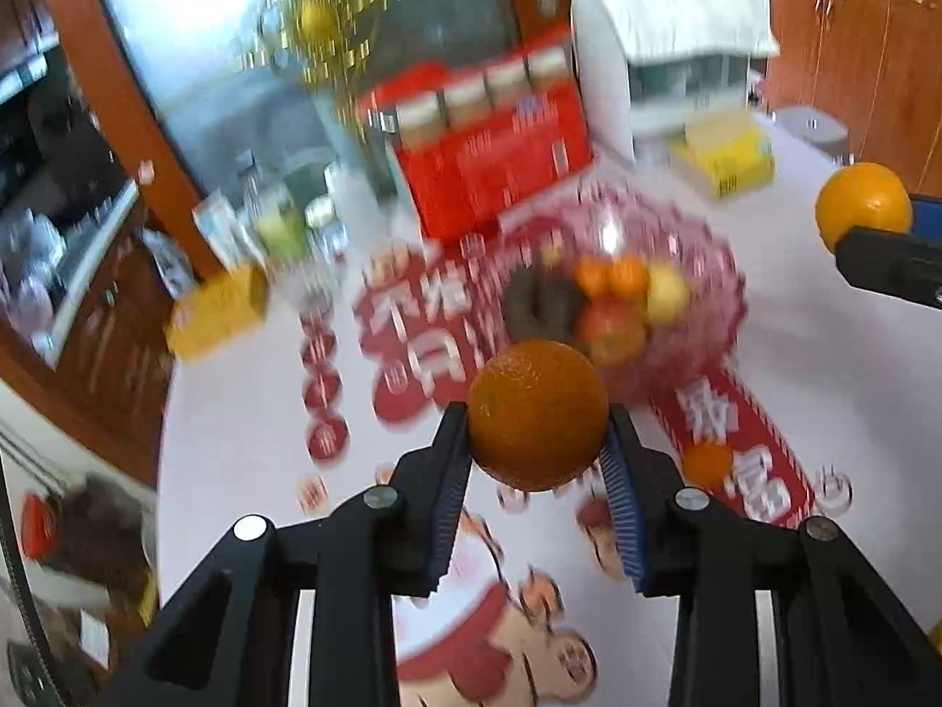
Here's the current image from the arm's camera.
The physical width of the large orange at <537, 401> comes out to 3 centimeters.
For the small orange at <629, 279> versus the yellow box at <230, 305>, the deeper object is the yellow box.
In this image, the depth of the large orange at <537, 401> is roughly 10 centimeters.
